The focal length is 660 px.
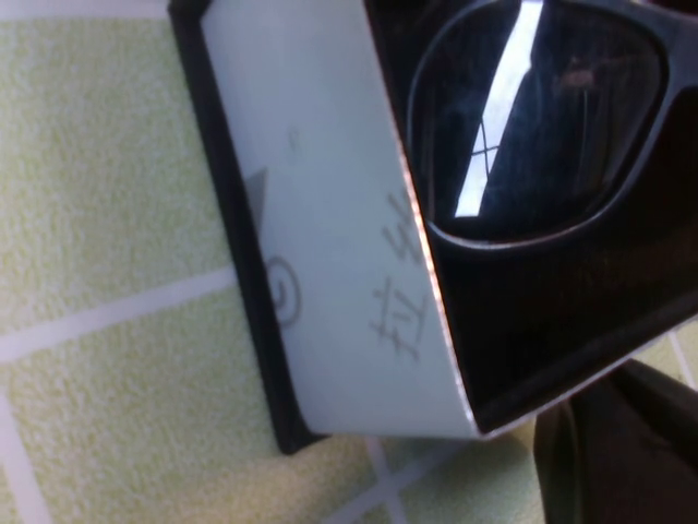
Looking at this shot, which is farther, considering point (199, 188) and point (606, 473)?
point (199, 188)

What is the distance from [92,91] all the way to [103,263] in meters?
0.026

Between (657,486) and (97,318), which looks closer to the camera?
(657,486)

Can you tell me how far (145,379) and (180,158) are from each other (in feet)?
0.111

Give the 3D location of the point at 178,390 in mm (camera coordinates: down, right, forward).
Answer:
(17, -24, 96)

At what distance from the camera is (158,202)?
99mm

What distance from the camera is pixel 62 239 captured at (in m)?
0.091

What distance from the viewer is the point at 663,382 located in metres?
0.098

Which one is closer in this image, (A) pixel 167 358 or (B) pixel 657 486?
(B) pixel 657 486

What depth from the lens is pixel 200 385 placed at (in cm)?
9.8

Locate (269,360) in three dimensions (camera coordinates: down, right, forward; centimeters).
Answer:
(1.4, -1.2, 10.2)

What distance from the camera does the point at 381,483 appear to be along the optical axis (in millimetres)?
111

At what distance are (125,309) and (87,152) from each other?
0.023 meters

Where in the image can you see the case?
(337, 240)

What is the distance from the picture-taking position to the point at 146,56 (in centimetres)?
10.2

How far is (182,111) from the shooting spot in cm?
10.3

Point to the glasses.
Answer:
(524, 141)

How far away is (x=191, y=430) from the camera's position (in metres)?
0.096
